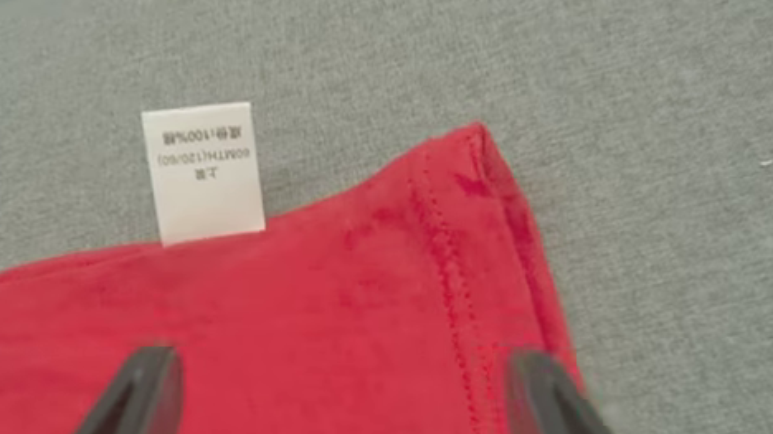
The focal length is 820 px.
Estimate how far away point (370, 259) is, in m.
0.188
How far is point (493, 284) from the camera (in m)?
0.175
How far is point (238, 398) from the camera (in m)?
0.183
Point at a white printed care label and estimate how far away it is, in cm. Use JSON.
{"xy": [199, 139], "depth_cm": 19.1}
